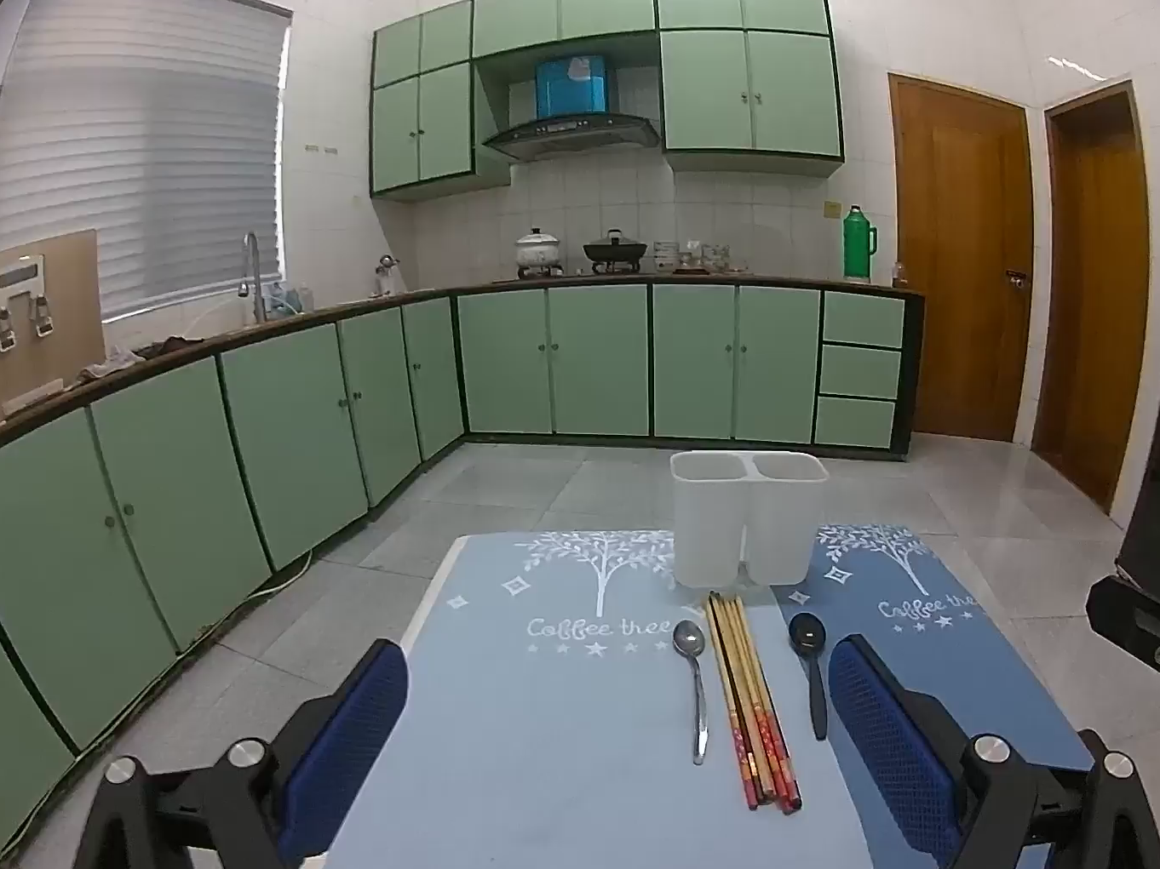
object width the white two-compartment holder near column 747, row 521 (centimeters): 15.0
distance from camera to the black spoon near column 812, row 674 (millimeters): 393
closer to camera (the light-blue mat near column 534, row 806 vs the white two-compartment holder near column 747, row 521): light-blue mat
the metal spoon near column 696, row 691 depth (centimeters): 39.2
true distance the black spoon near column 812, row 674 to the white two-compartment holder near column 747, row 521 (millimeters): 166
